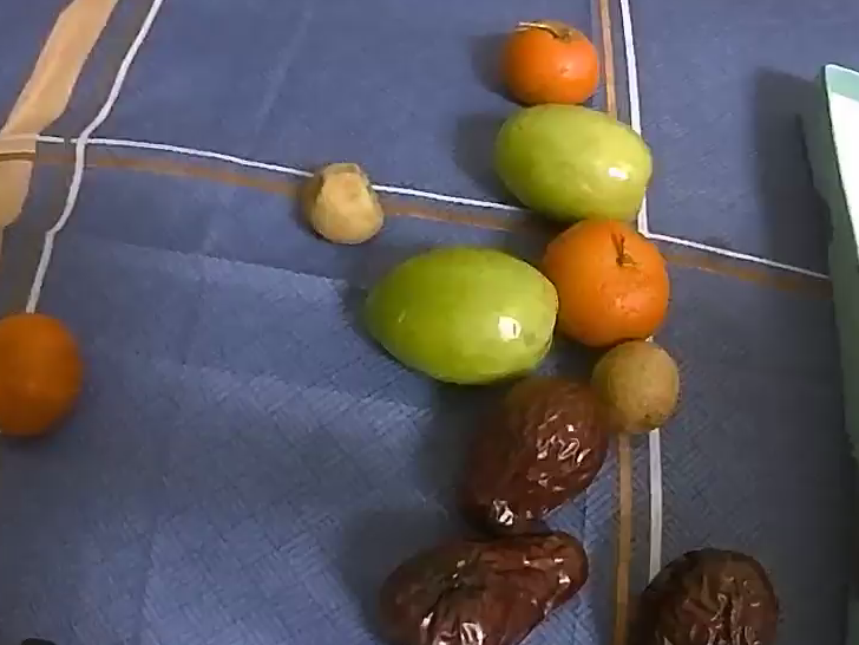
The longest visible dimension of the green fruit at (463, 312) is 5.2 centimeters.
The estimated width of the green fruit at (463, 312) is 3.7 centimeters.
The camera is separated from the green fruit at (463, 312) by 18.6 centimeters.
